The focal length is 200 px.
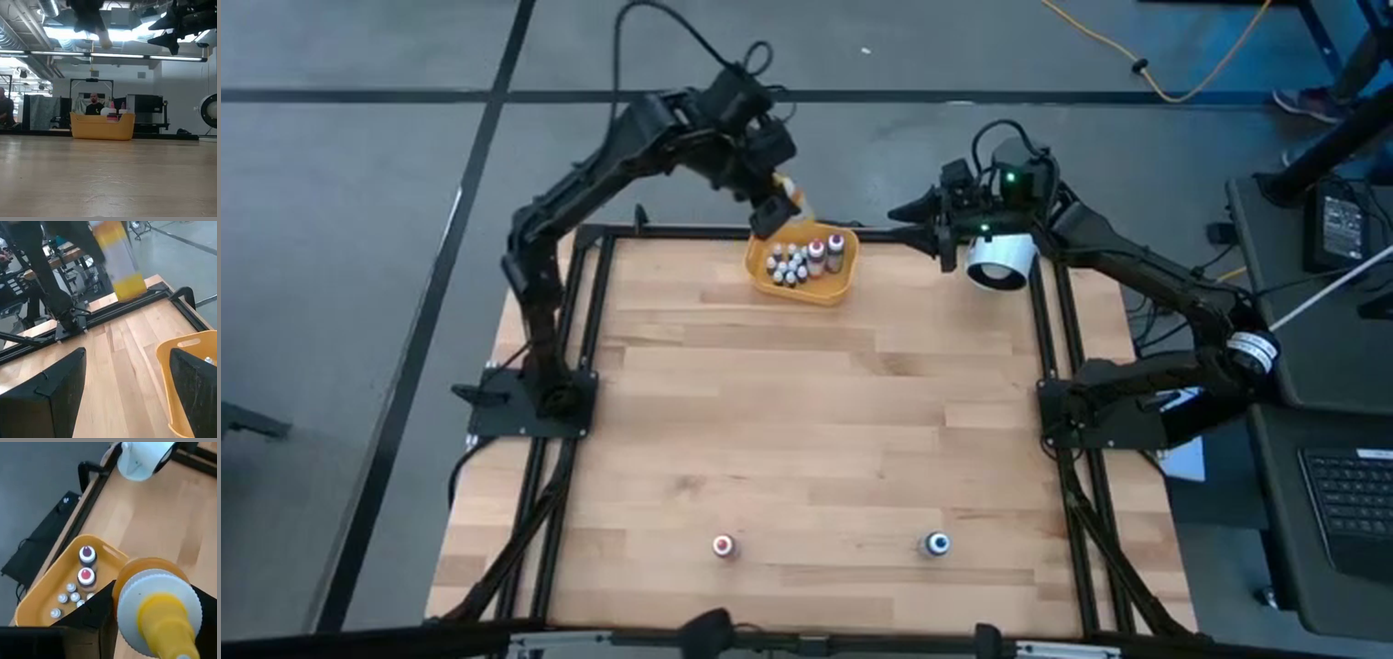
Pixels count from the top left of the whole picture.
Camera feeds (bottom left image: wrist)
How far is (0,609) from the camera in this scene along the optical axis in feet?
3.835

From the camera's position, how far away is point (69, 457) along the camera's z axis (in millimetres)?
1613

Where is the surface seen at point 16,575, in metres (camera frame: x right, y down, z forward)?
(-0.343, 0.095, 0.773)

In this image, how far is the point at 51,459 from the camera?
1.592m

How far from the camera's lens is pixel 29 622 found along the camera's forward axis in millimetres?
350

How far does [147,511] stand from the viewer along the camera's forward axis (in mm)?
506

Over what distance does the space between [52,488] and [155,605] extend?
5.112ft

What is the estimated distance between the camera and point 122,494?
520 millimetres

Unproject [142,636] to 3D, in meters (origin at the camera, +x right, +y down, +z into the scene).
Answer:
(0.012, 0.031, 0.069)

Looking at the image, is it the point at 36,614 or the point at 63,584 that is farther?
the point at 63,584

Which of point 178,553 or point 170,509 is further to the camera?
point 170,509

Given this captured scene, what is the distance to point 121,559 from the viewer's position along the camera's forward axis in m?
0.398

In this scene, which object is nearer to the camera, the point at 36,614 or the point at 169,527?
the point at 36,614

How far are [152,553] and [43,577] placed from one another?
0.251 meters

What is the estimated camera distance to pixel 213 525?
1.642 feet

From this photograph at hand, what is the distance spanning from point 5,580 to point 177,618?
1.337 metres

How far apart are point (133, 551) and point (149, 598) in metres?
0.399
